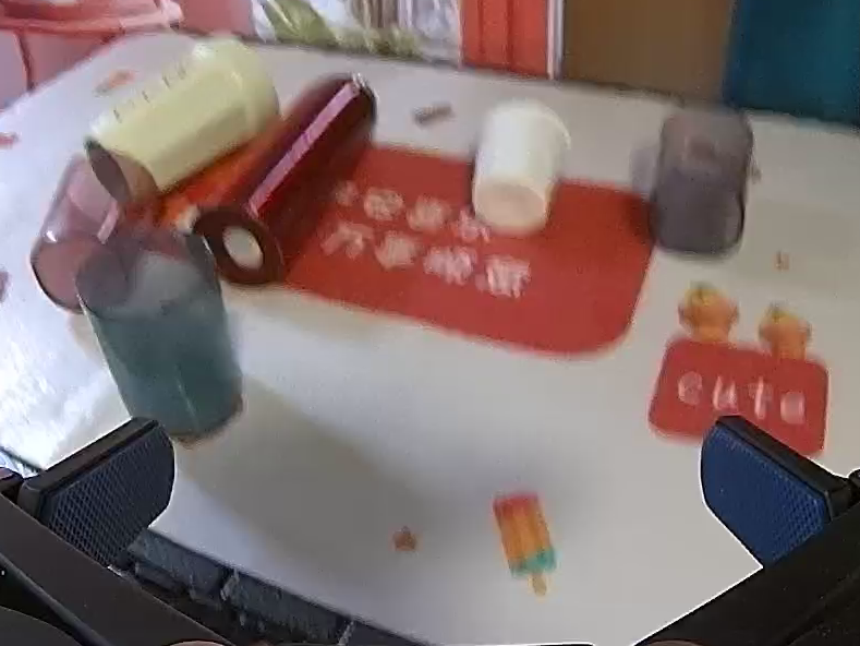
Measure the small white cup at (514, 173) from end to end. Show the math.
Actual span ≈ 9.1 cm
Edge pixels: (497, 231), (536, 102)
Span in pixels = √((536 − 497)² + (231 − 102)²) = 135 px
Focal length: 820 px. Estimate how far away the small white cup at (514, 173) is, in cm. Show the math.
Depth = focal length × actual span / span in pixels = 820 × 9.1 / 135 = 55.3 cm
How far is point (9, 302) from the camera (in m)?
0.490
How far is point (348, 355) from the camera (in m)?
0.451
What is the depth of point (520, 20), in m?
0.936
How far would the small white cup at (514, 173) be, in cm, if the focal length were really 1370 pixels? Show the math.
Depth = focal length × actual span / span in pixels = 1370 × 9.1 / 135 = 92.3 cm
